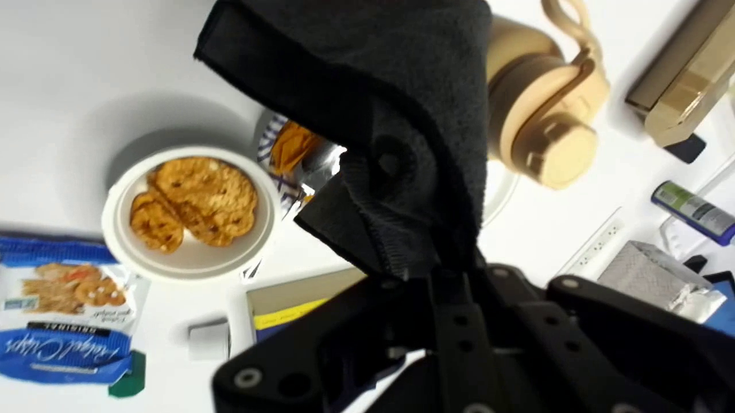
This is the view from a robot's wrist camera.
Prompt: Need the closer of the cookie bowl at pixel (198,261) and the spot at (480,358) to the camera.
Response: The closer one is the spot at (480,358).

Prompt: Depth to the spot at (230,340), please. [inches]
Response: I'd estimate 22.4 in.

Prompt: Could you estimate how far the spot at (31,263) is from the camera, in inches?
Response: 15.4 in, roughly.

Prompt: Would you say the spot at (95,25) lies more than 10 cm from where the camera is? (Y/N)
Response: Y

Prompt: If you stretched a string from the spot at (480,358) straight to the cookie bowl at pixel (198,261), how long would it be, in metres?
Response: About 0.410 m, straight-line.

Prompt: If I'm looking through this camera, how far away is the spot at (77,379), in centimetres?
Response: That's 46.3 cm.

